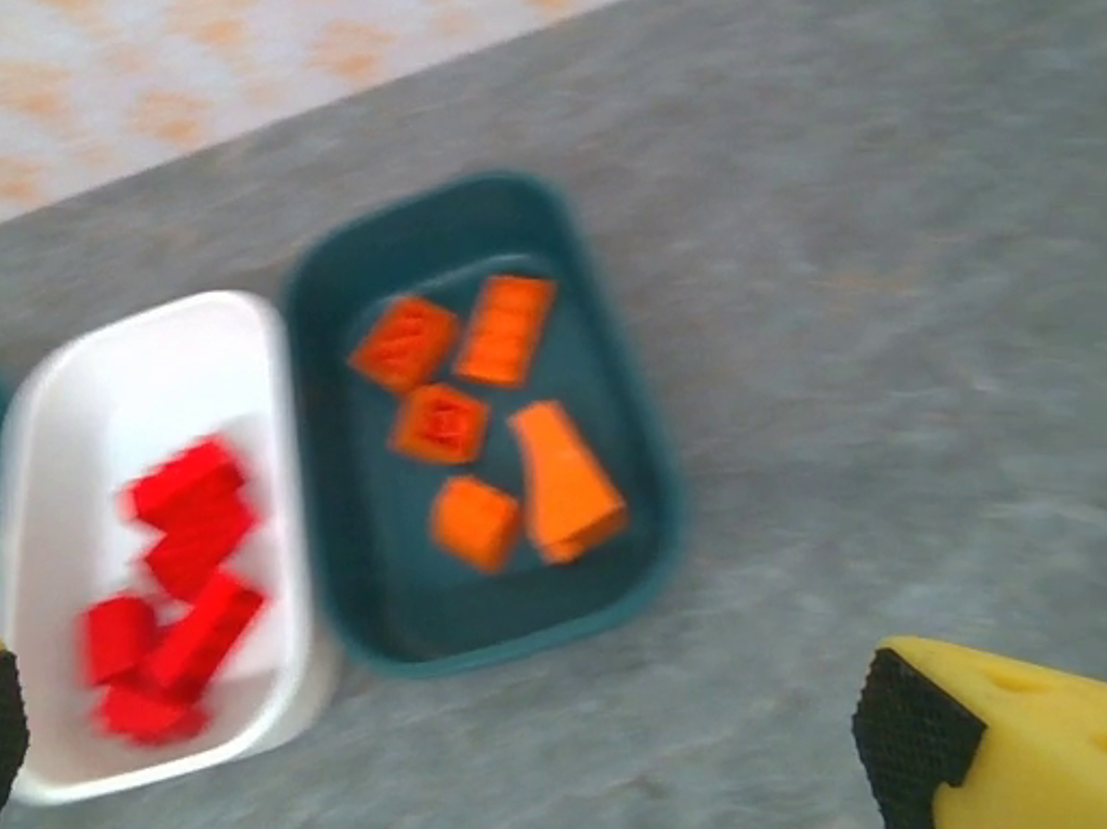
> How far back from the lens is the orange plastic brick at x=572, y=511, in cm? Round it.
38 cm
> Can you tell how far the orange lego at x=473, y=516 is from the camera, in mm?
397 mm
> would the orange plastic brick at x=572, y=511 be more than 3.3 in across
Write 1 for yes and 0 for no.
0
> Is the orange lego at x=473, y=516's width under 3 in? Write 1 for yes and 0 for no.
1
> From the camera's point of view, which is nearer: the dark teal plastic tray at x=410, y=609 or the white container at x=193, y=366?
the dark teal plastic tray
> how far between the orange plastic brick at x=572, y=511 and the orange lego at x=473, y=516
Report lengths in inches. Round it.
2 in
